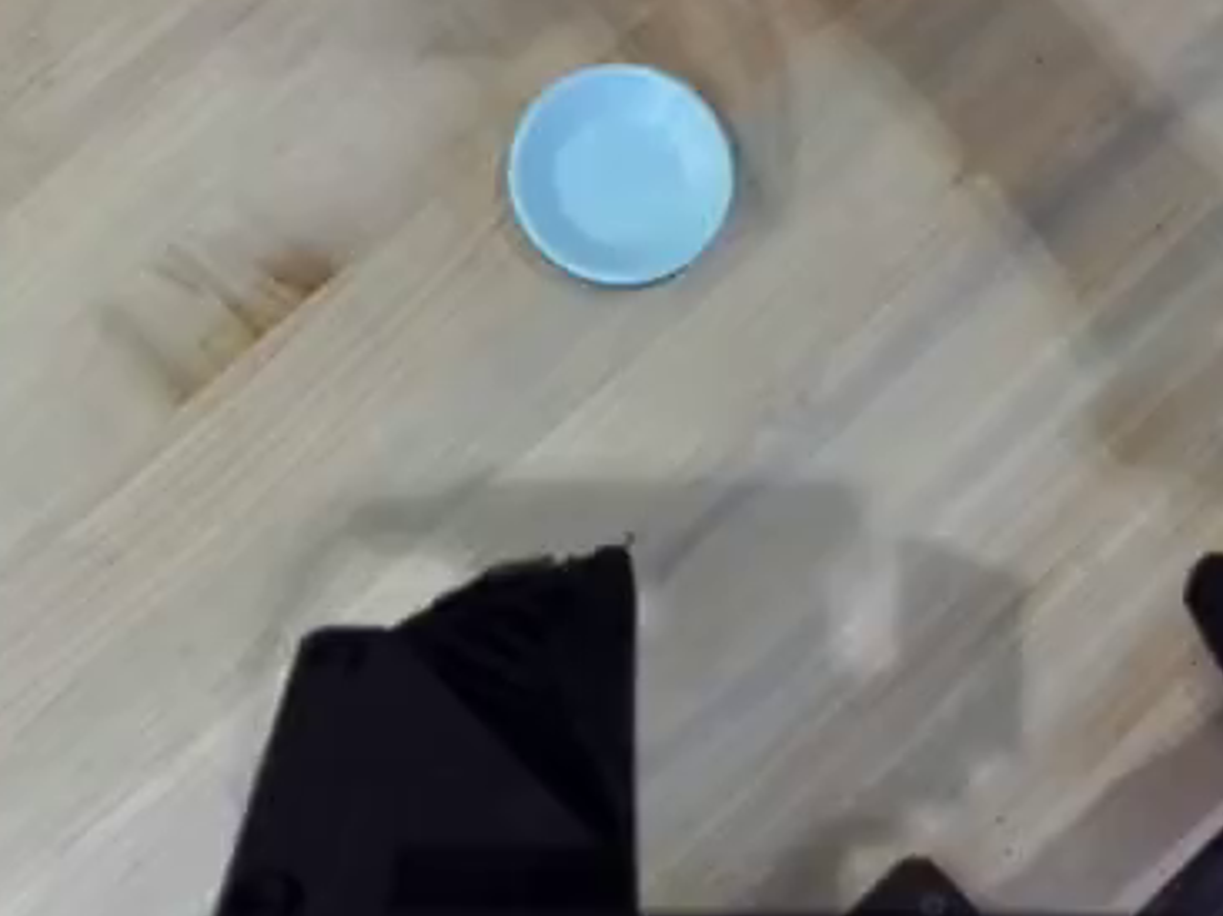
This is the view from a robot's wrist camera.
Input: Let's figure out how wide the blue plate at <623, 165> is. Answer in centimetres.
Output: 7.9 centimetres
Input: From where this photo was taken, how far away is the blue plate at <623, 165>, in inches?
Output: 17.1 inches
